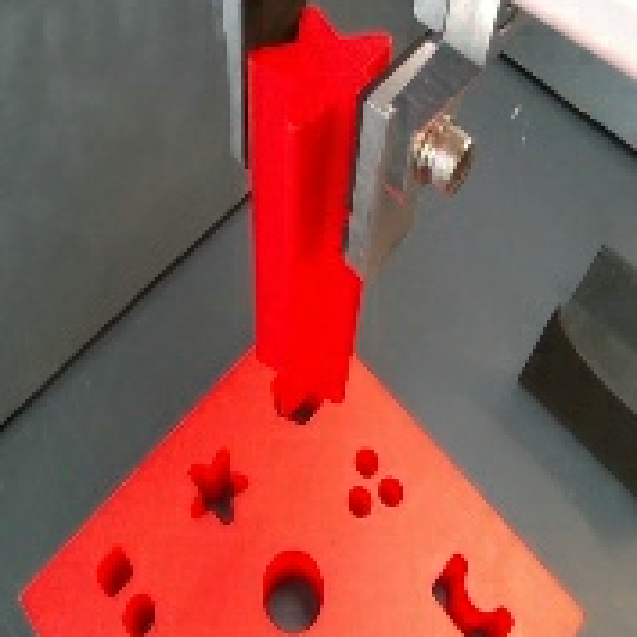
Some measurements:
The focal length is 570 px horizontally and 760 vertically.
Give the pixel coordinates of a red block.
(300, 599)
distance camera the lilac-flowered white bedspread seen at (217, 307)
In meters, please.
lilac-flowered white bedspread not found
